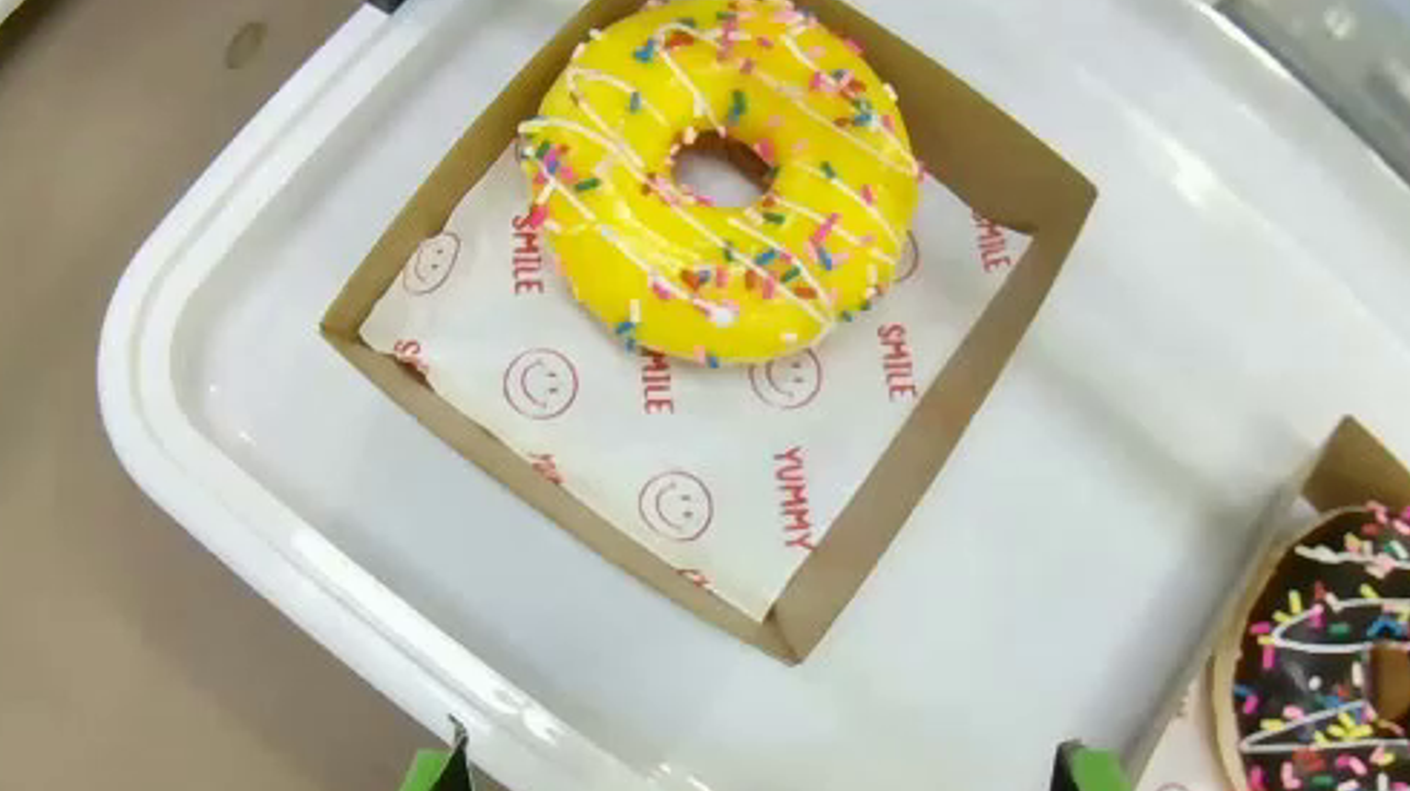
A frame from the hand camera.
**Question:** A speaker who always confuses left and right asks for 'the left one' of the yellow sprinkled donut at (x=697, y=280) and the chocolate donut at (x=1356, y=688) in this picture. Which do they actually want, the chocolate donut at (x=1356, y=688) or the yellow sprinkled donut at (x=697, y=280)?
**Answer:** The chocolate donut

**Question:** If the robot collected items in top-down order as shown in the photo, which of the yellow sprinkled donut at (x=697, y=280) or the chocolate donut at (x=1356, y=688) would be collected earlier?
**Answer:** The yellow sprinkled donut

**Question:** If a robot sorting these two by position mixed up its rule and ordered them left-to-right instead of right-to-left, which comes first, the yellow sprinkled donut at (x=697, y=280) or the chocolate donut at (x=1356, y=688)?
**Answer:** The yellow sprinkled donut

